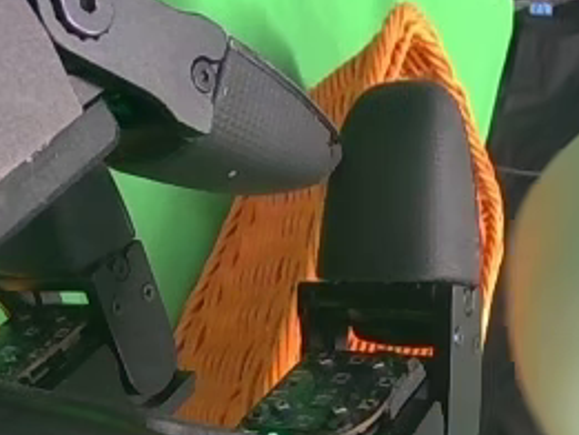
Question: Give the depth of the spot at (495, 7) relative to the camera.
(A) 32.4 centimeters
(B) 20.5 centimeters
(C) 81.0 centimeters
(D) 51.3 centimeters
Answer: (C)

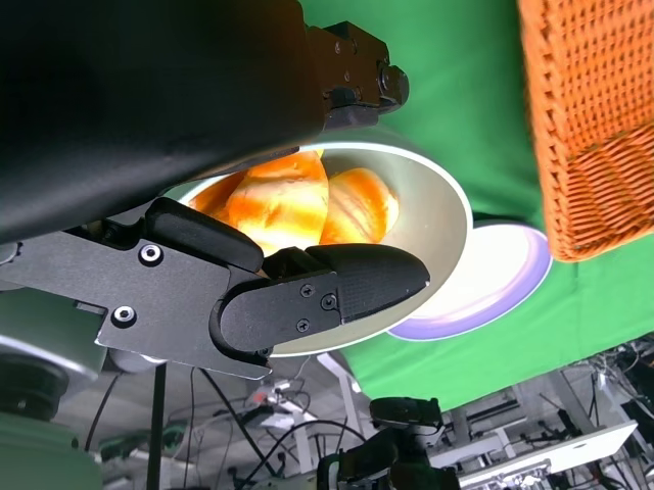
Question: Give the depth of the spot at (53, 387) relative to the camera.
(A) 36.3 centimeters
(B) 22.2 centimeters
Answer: (A)

